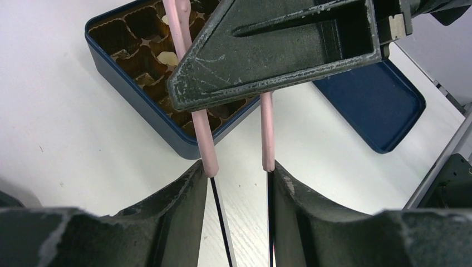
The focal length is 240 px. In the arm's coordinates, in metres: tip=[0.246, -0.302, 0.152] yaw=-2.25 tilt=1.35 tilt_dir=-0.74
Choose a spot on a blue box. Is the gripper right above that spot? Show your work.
Blue box: pixel (136, 100)
Spot straight below the gripper: (236, 164)
Error right in the picture ≈ -0.085 m
Error up in the picture ≈ 0.099 m
Picture right, in the arm's axes = (cos(yaw), sin(yaw)) = (cos(-2.25), sin(-2.25)) = (-0.628, -0.778)
Picture up, in the arm's axes = (-sin(yaw), cos(yaw)) = (0.778, -0.628)
Move = error right · picture right + error up · picture up = -0.085 · (-0.628, -0.778) + 0.099 · (0.778, -0.628) = (0.130, 0.004) m
Goal = tip + move = (0.246, -0.302) + (0.130, 0.004) = (0.376, -0.298) m
Distance to move = √(0.130² + 0.004²) = 0.130 m
Lined up (within 0.02 m)? 0.130 ≥ 0.02, so no
